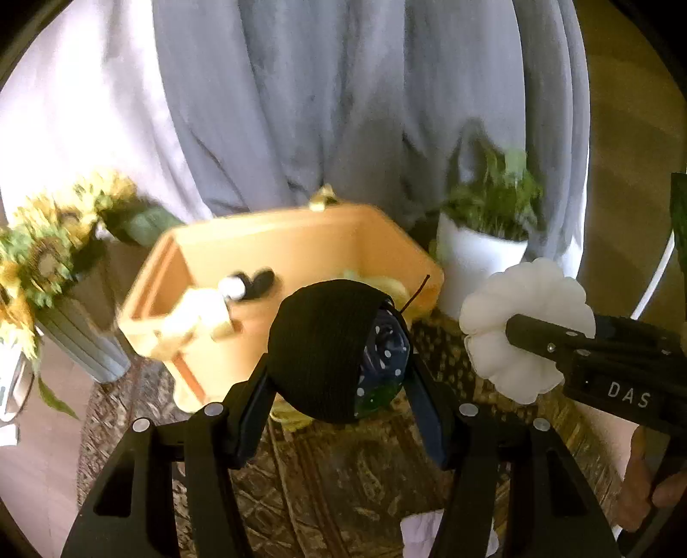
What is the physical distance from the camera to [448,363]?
1.062 feet

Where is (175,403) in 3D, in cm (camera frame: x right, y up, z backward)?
(-19.9, -13.5, -25.1)

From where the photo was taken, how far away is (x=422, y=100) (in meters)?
0.32

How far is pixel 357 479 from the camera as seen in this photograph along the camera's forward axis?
0.686ft

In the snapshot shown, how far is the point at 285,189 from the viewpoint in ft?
1.14

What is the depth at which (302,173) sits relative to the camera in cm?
34.8

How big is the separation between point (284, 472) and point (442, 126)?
19.39 inches

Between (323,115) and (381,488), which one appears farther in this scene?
(323,115)

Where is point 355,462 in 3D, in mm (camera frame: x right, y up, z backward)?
(14, -171, -223)

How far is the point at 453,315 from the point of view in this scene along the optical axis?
39.0 cm

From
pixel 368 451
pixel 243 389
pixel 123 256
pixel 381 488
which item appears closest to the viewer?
pixel 243 389

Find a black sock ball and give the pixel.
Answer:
(330,348)

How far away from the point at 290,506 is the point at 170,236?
33.6 centimetres

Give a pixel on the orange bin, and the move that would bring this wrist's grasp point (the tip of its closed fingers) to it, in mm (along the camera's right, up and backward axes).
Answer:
[300,240], offset (-56, 104, -220)

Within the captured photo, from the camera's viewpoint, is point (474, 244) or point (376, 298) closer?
point (376, 298)

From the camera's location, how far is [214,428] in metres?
0.07

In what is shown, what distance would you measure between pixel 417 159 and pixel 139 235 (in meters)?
0.44

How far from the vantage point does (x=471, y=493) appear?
0.04 meters

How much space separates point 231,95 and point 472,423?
0.35m
